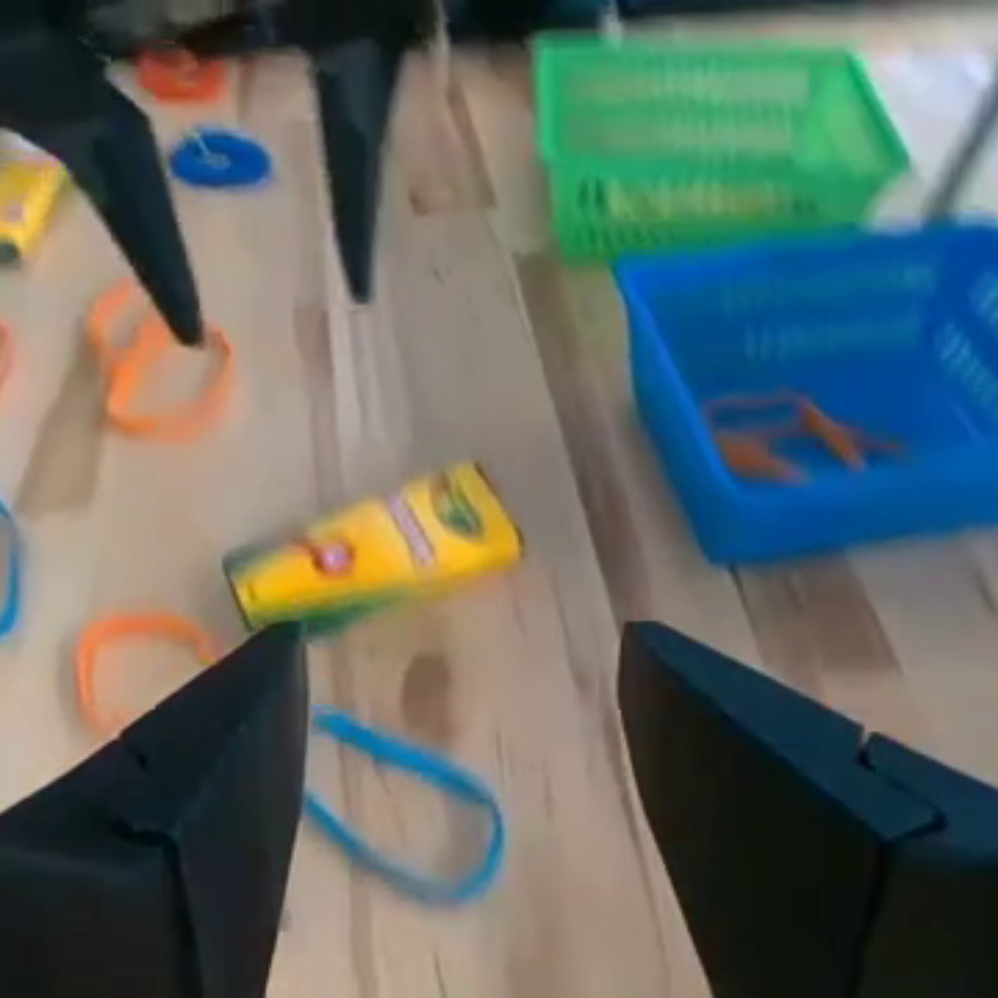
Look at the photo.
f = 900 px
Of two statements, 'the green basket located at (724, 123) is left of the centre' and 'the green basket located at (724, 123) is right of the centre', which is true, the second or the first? the second
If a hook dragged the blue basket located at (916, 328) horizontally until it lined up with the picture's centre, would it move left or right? left
